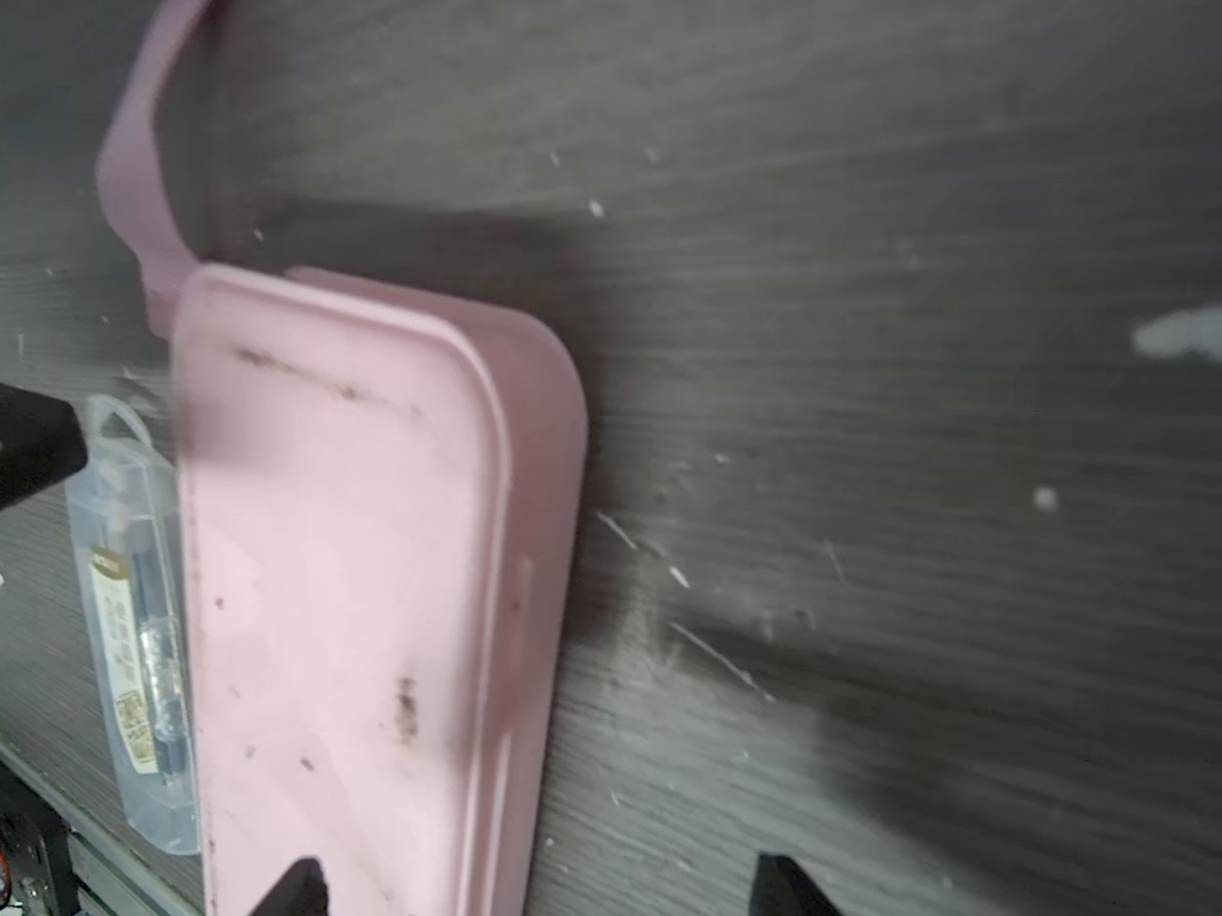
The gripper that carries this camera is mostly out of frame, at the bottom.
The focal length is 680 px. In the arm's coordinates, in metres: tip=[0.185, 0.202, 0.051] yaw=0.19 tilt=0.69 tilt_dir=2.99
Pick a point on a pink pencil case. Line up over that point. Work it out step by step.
Pink pencil case: pixel (382, 415)
Spot straight below the gripper: (670, 750)
Gap right in the picture: about -0.035 m
Gap up in the picture: about 0.058 m
Picture right, in the arm's axes = (cos(yaw), sin(yaw)) = (cos(0.19), sin(0.19)) = (0.982, 0.189)
Picture up, in the arm's axes = (-sin(yaw), cos(yaw)) = (-0.189, 0.982)
Move = gap right * picture right + gap up * picture up = -0.035 * (0.982, 0.189) + 0.058 * (-0.189, 0.982) = (-0.045, 0.050) m
Goal = tip + move = (0.185, 0.202) + (-0.045, 0.050) = (0.140, 0.252) m
Distance to move = sqrt((-0.045)^2 + 0.050^2) = 0.067 m
Already lined up (within 0.02 m)? 0.067 >= 0.02, so no
